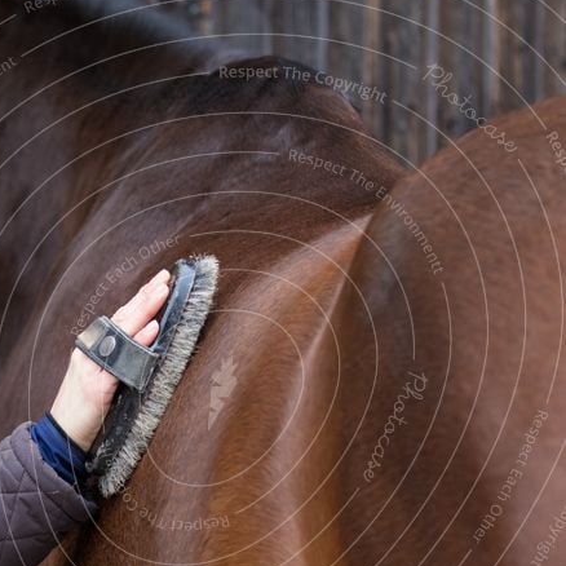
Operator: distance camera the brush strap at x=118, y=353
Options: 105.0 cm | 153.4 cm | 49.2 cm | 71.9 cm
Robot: 153.4 cm
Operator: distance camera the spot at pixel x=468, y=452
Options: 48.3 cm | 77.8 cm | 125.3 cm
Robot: 125.3 cm
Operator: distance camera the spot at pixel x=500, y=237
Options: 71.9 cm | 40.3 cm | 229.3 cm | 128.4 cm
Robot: 128.4 cm
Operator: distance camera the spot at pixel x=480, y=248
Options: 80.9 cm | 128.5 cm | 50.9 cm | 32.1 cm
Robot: 128.5 cm
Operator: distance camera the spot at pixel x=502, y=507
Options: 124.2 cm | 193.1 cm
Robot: 124.2 cm
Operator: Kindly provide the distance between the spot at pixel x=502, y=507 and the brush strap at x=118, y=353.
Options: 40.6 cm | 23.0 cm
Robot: 40.6 cm
